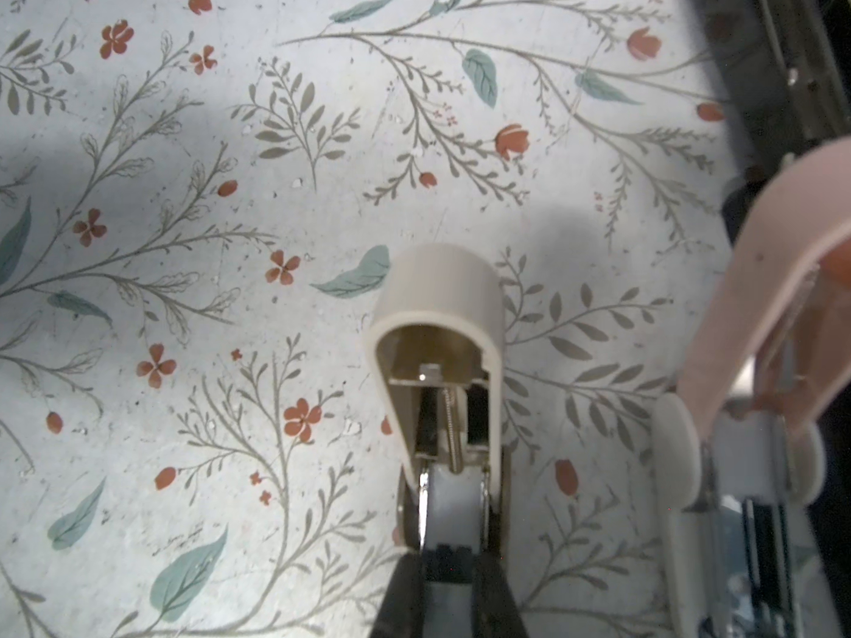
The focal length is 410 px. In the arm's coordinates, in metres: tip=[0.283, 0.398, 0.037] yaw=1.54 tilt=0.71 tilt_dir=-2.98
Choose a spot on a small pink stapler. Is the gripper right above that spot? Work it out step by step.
Small pink stapler: at (836, 198)
Where the gripper would land: (448, 573)
Gap right in the image ≈ 0.061 m
Gap up in the image ≈ 0.059 m
Image right, in the arm's axes = (cos(yaw), sin(yaw)) = (cos(1.54), sin(1.54)) = (0.031, 1.000)
Image up, in the arm's axes = (-sin(yaw), cos(yaw)) = (-1.000, 0.031)
Move = gap right × image right + gap up × image up = 0.061 × (0.031, 1.000) + 0.059 × (-1.000, 0.031) = (-0.057, 0.063) m
New position = tip + move = (0.283, 0.398) + (-0.057, 0.063) = (0.226, 0.461) m
Distance to move = √((-0.057)² + 0.063²) = 0.085 m
Lined up (within 0.02 m)? 0.085 ≥ 0.02, so no
